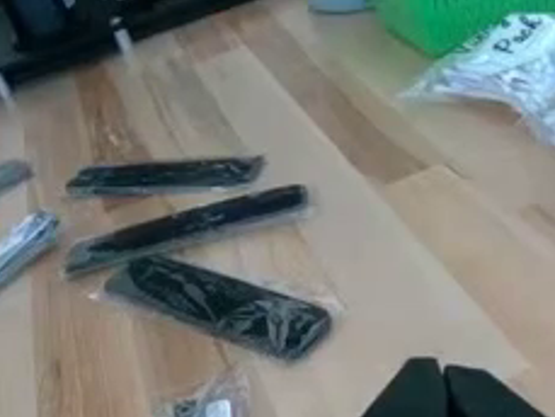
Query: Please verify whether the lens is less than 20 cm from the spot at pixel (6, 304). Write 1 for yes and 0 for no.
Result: 0
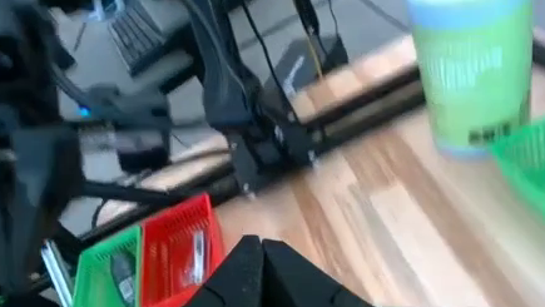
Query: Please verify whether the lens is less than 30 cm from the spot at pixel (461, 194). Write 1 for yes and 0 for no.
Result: 0
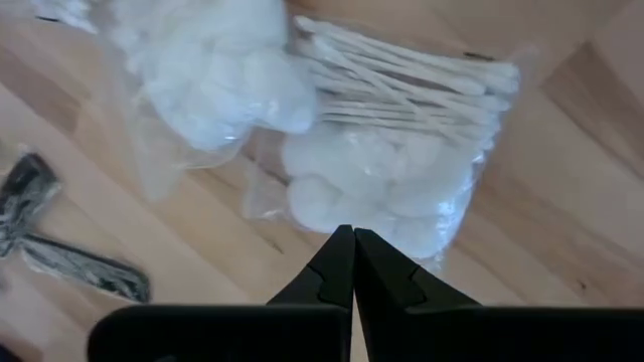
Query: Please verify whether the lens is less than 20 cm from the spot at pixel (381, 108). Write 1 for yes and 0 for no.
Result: 1
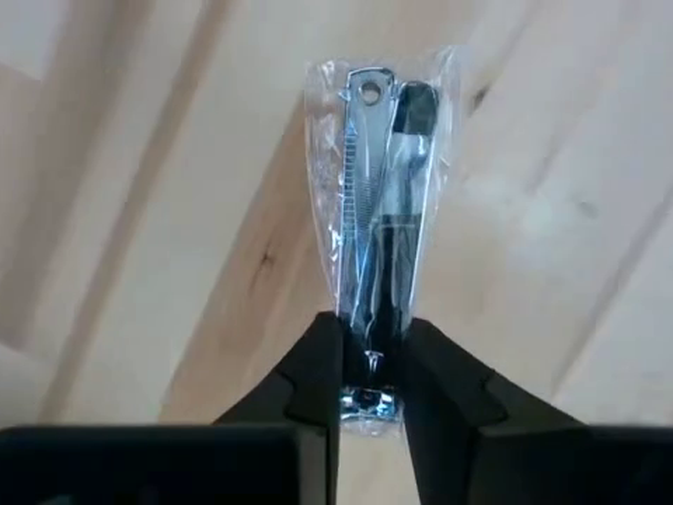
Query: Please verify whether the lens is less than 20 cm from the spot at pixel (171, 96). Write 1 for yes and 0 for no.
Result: 1
